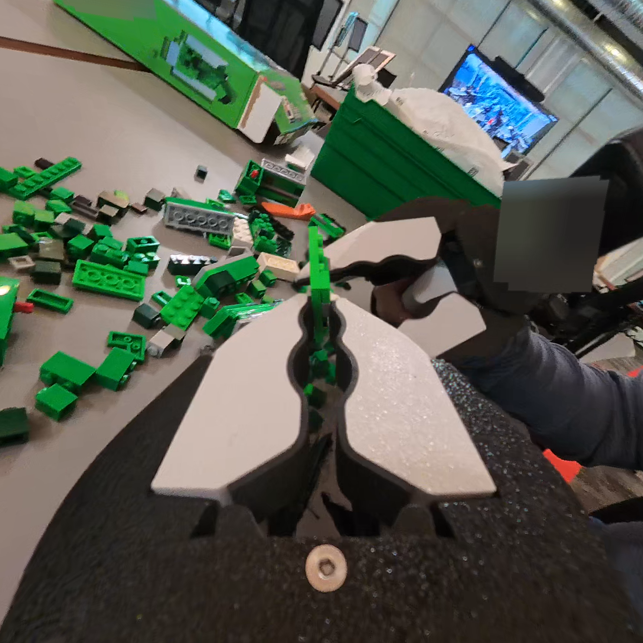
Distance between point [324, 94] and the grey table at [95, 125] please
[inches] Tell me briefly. Close to 62.7 inches.
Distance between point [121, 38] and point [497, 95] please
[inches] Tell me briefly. Close to 227.8 inches.
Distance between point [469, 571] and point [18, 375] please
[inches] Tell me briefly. Close to 6.4 inches.
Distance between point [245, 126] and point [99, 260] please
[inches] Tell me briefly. Close to 14.0 inches.
